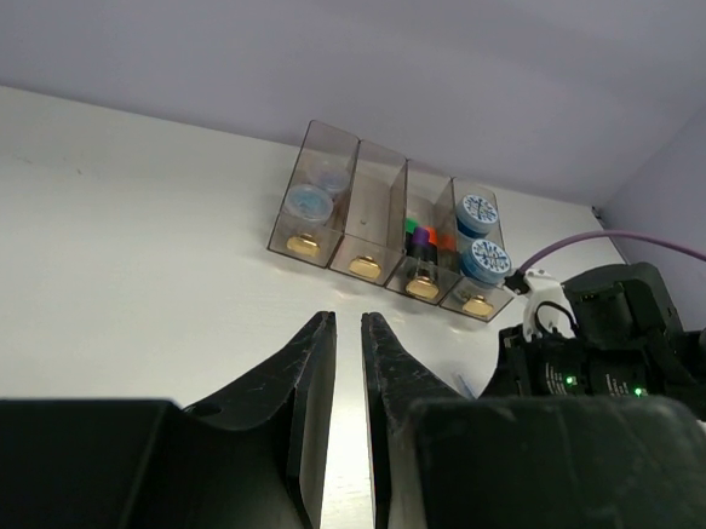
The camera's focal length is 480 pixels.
Camera-to-surface at (256, 391) range, in cm? Round it. Digits only.

8

the depth at the surface at (144, 443), in cm? Round it. Digits only.

4

Guess how far the surface at (702, 417) is from the lens. [cm] Round it. Digits only.

33

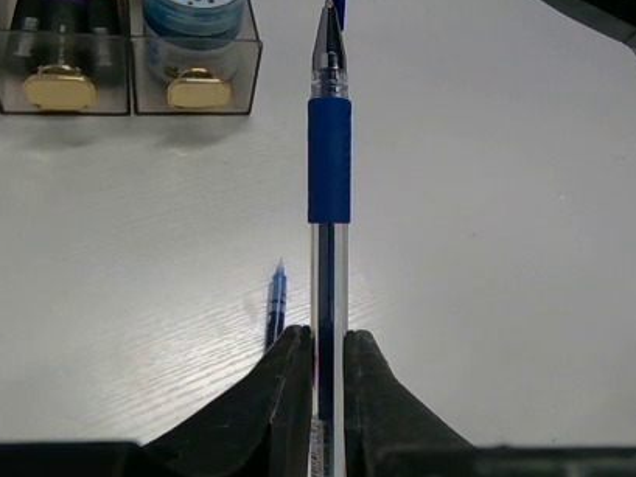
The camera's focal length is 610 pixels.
Camera-to-surface at (42, 190) range, in cm? Round it. Digits only.

37

the depth at the surface at (630, 392), in cm? Round it. Digits only.

38

Guess how far the surface at (585, 414) is from the lens. [cm] Round it. Digits only.

37

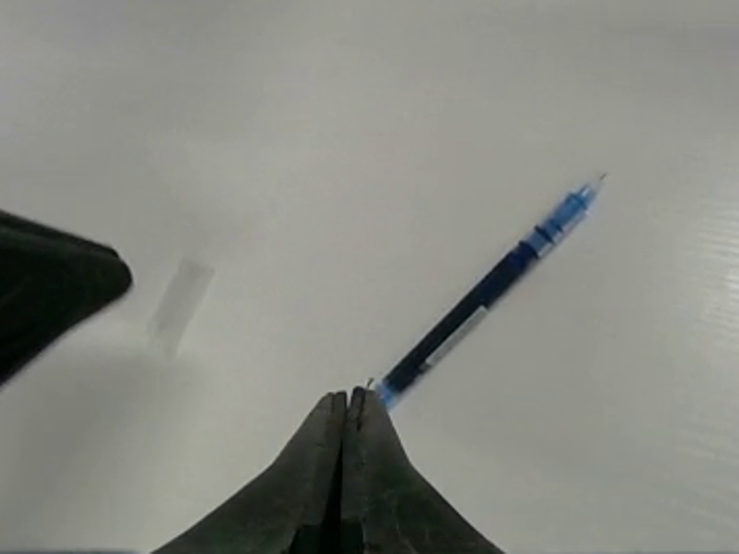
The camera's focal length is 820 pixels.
Camera-to-surface at (505, 345) range, in cm? Round it. Digits only.

30

the depth at the surface at (316, 322), in cm? Round it. Digits only.

33

Guess how far the surface at (553, 254) is from the lens. [cm] Round it. Digits only.

30

